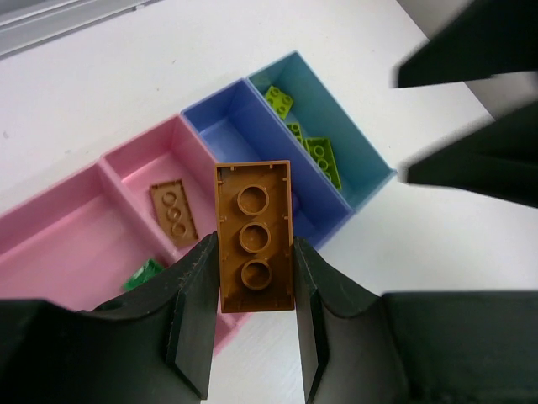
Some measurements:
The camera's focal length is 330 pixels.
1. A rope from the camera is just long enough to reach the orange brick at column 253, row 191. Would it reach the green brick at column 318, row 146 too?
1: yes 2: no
2
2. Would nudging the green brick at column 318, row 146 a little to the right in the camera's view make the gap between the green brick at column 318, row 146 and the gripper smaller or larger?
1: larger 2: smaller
1
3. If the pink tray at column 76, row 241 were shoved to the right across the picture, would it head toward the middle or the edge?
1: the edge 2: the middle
2
